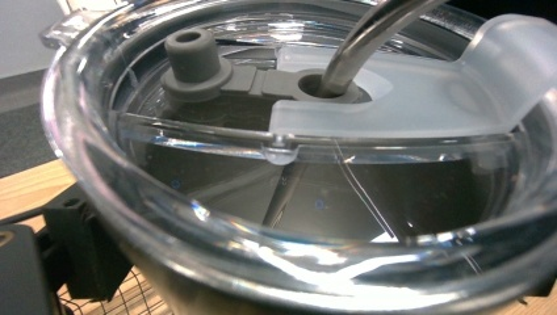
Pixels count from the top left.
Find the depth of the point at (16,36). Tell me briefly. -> The estimated depth of the point at (16,36) from the camera is 1176 millimeters.
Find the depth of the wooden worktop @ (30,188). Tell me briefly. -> The estimated depth of the wooden worktop @ (30,188) from the camera is 269 millimeters.
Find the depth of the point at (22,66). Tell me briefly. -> The estimated depth of the point at (22,66) from the camera is 1250 millimeters.
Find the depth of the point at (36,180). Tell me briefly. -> The estimated depth of the point at (36,180) from the camera is 275 millimeters.
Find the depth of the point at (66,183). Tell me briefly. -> The estimated depth of the point at (66,183) from the camera is 274 millimeters.
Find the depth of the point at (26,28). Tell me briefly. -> The estimated depth of the point at (26,28) from the camera is 1182 millimeters.
